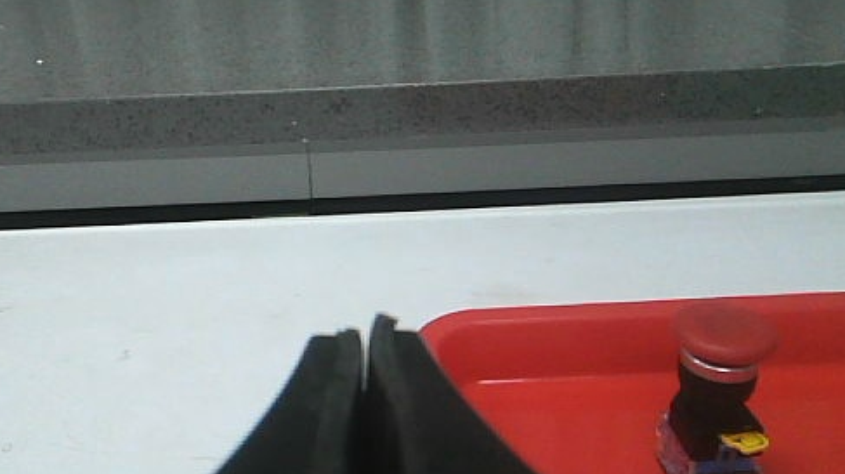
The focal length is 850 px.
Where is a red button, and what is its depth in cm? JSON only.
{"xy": [729, 334], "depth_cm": 33.3}
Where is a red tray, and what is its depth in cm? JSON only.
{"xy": [571, 384], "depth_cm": 43.1}
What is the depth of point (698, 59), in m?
0.61
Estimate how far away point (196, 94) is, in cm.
59.6
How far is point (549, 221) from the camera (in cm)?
60.6
